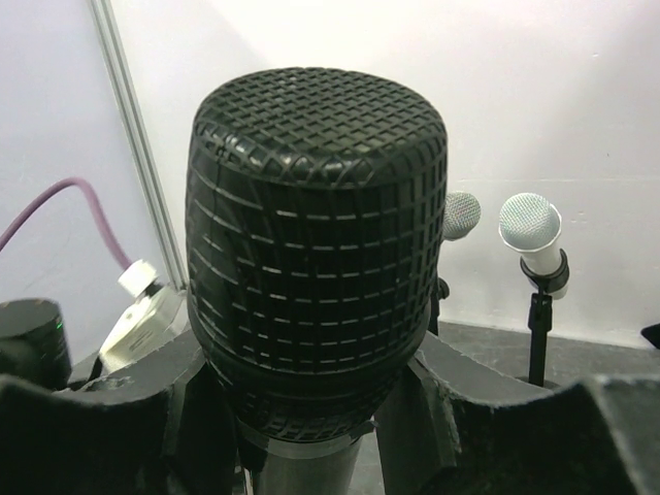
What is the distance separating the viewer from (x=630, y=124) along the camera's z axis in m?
0.569

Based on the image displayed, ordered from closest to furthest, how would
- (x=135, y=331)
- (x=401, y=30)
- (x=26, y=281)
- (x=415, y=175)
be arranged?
(x=415, y=175) < (x=135, y=331) < (x=401, y=30) < (x=26, y=281)

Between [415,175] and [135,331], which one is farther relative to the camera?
[135,331]

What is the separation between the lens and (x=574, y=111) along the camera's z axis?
0.591 m

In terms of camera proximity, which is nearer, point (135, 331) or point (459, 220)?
point (135, 331)

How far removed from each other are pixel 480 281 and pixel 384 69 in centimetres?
37.0

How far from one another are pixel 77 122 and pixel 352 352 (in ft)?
3.096

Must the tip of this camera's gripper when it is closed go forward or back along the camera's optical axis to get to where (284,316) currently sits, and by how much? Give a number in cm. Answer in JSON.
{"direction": "back", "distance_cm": 8.5}

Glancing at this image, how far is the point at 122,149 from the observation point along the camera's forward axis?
3.034ft

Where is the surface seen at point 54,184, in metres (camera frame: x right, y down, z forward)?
(-0.513, -0.118, 0.804)

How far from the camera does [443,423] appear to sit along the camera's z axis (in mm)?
33

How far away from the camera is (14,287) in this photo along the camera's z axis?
2.491 ft

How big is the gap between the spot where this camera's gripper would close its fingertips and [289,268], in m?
0.090

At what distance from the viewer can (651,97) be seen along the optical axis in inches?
21.63

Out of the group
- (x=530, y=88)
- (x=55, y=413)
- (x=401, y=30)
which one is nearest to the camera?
(x=55, y=413)

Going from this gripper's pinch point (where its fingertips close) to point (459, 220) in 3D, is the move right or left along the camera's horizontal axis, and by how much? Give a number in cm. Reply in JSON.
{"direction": "right", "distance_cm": 13.2}

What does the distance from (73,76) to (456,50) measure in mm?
689

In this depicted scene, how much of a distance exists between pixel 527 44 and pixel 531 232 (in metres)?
0.342

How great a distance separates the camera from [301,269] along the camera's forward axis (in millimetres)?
61

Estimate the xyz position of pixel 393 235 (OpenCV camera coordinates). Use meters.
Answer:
(0.009, -0.002, 0.061)

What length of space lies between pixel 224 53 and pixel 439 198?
32.22 inches

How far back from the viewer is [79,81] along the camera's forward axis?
830 millimetres

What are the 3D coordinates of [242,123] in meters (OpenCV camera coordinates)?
(-0.012, -0.017, 0.060)

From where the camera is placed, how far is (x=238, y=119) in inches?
2.41

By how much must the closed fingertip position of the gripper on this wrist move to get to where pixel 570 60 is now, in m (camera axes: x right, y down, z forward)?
(0.310, -0.253, 0.420)

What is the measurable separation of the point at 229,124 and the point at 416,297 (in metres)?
0.038

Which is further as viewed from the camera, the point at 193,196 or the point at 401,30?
the point at 401,30
